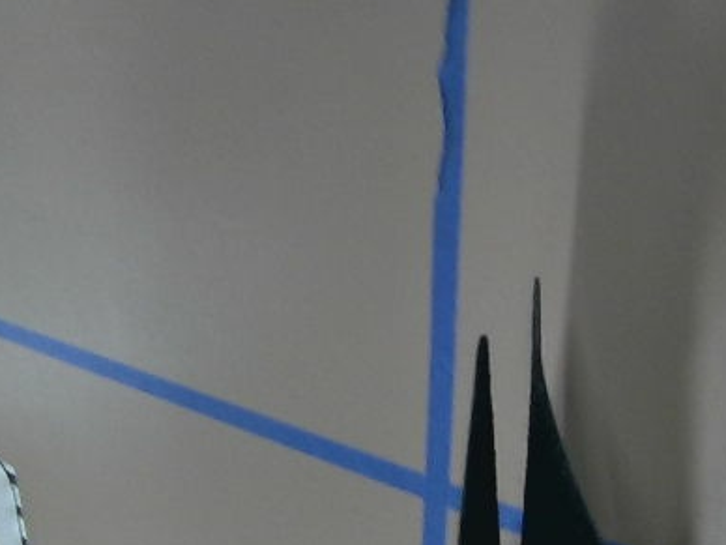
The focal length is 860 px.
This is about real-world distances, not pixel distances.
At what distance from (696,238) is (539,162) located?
49 mm

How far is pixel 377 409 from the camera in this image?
30.7 centimetres

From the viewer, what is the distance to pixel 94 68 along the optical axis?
35.3cm

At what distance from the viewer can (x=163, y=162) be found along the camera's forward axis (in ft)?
1.124

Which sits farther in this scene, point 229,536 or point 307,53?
point 229,536

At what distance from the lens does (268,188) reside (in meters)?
0.312

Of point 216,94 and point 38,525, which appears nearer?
point 216,94

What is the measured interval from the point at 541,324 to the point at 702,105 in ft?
0.259

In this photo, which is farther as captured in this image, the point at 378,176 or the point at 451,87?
the point at 378,176

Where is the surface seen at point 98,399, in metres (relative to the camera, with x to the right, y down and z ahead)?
(-0.123, 0.060, 0.411)

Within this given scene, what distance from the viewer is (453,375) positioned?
0.283m

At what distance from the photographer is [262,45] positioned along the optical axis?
0.298 metres

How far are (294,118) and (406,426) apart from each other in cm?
11.2

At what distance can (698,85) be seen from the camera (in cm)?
21.5

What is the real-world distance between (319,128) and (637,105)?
10.9cm

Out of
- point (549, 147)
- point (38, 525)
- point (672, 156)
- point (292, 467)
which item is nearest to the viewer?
point (672, 156)

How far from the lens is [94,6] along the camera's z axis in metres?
0.344

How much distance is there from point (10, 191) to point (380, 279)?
0.677ft

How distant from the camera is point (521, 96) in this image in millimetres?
245

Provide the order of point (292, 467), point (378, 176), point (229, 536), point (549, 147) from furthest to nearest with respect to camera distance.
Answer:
point (229, 536), point (292, 467), point (378, 176), point (549, 147)

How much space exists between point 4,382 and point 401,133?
0.287 meters

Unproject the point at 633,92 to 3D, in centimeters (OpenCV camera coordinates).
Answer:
(7.1, -4.7, 22.5)

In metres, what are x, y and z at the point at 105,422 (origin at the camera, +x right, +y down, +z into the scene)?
(-0.120, 0.070, 0.412)
